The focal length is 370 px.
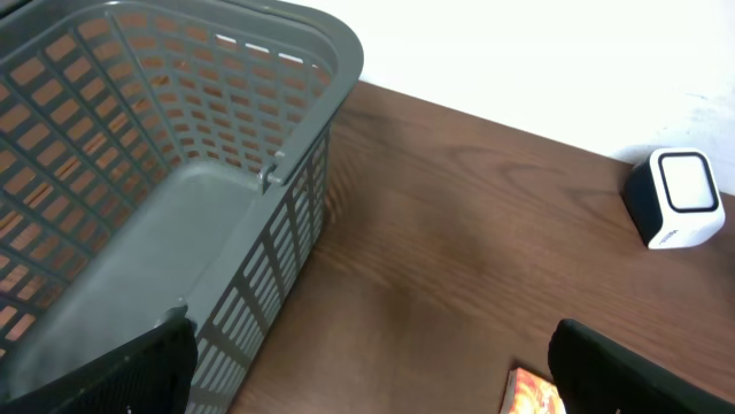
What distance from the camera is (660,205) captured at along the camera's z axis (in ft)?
1.59

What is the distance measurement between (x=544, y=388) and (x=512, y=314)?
0.308ft

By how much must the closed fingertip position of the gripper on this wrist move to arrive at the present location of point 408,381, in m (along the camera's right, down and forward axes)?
(0.044, 0.164, 0.329)

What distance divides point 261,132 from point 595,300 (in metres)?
0.47

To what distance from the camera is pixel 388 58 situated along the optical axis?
63.8 centimetres

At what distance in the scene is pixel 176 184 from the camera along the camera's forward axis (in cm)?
53.2

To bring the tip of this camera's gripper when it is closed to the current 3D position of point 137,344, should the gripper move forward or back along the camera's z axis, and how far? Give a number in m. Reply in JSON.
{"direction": "back", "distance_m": 0.018}

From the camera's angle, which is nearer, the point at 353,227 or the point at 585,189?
the point at 353,227

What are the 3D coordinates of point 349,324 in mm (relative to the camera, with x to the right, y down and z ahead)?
(-26, 143, 456)

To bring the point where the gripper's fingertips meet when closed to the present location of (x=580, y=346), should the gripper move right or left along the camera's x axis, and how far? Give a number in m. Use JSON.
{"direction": "right", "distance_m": 0.048}

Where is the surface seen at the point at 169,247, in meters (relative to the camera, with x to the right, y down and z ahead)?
(-0.264, 0.052, 0.486)

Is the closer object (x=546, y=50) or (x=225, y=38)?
(x=225, y=38)

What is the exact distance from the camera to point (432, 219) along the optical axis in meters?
0.54

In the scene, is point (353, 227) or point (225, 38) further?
point (353, 227)

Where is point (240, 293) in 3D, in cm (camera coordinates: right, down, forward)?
(-9.0, 5.9, 25.6)

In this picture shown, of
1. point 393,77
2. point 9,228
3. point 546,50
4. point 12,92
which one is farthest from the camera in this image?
point 393,77

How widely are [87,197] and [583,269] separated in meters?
0.62

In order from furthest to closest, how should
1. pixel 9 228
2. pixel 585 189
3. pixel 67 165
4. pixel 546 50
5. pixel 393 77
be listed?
pixel 393 77, pixel 585 189, pixel 546 50, pixel 67 165, pixel 9 228

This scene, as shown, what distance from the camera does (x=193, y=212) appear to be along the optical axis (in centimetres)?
51.5

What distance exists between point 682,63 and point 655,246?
24.4 cm

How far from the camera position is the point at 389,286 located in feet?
1.58

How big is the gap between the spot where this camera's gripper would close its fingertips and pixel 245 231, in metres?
0.13

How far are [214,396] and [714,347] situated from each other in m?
0.57

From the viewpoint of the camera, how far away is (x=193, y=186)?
53.7 centimetres

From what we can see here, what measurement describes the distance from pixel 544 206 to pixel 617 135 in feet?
0.56

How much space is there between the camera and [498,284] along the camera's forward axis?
490 mm

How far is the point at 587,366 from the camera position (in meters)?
0.08
